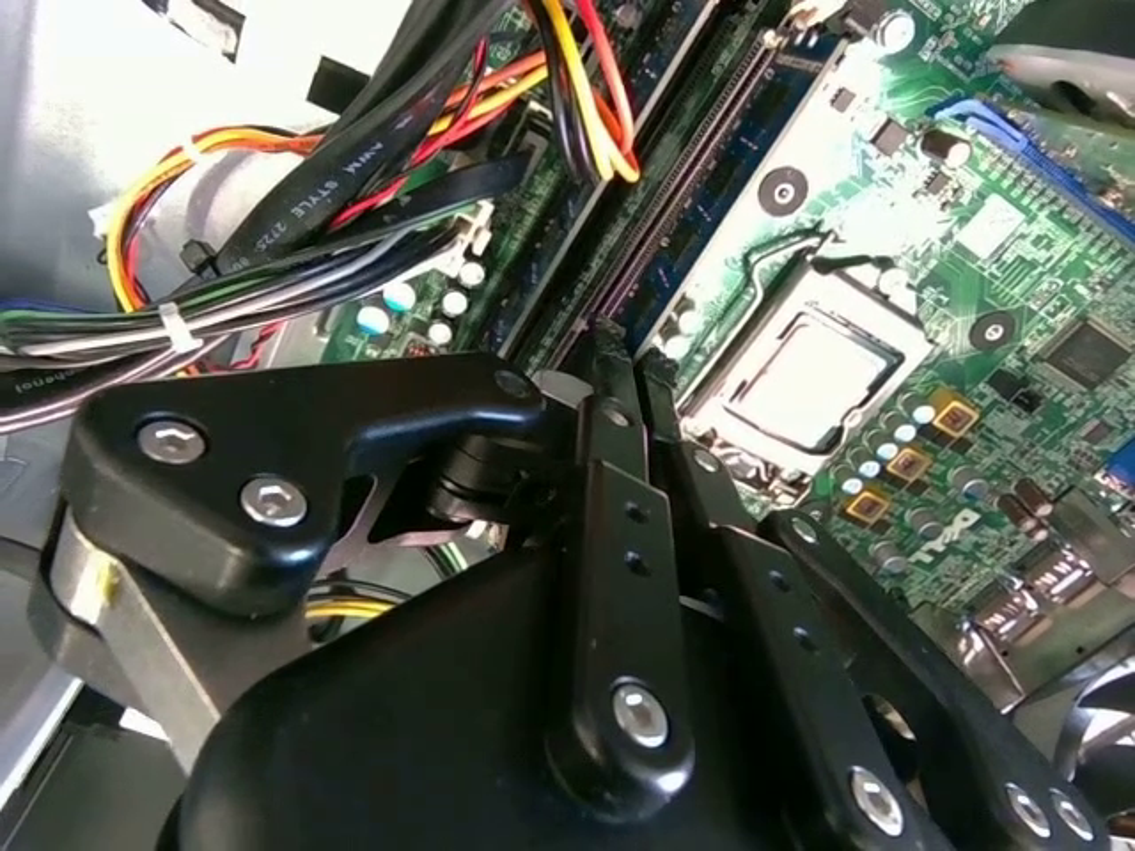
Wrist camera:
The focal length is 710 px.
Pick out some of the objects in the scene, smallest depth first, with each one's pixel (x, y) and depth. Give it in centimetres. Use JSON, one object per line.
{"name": "bundled power cable", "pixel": [350, 220], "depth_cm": 11.4}
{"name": "blue cable", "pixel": [981, 117], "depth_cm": 14.6}
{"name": "green motherboard", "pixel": [1025, 302], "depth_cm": 18.5}
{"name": "bundled power cable", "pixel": [447, 561], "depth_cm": 21.7}

